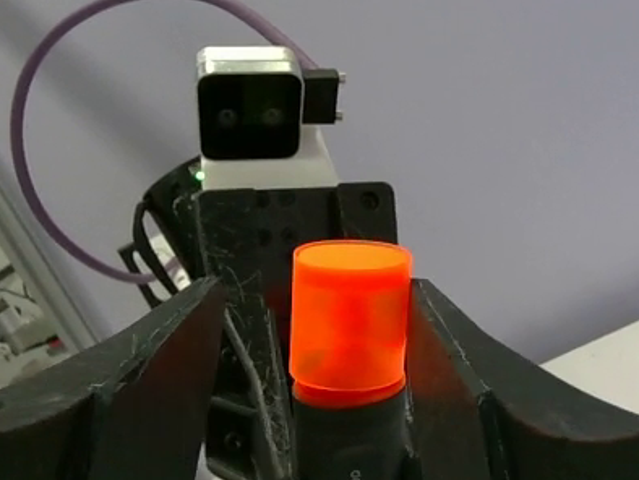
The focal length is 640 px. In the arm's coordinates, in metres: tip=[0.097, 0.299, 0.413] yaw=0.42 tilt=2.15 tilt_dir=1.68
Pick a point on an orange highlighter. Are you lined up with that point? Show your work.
Orange highlighter: pixel (351, 286)
Going straight down, the gripper lands at: (386, 445)
Offset right in the image ~ 0.011 m, after correcting for the viewing angle (in raw pixels, the point is left of the landing spot)
Offset up in the image ~ -0.013 m, after correcting for the viewing angle (in raw pixels, the point is above the landing spot)
Image right, in the arm's axes = (cos(yaw), sin(yaw)) = (cos(0.42), sin(0.42)) = (0.913, 0.408)
Image up, in the arm's axes = (-sin(yaw), cos(yaw)) = (-0.408, 0.913)
Move = offset right * image right + offset up * image up = 0.011 * (0.913, 0.408) + (-0.013) * (-0.408, 0.913) = (0.015, -0.007) m
New position = tip + move = (0.097, 0.299) + (0.015, -0.007) = (0.112, 0.292) m
Distance to move = sqrt(0.015**2 + (-0.007)**2) = 0.017 m
Lined up (within 0.02 m)? 0.017 < 0.02, so yes
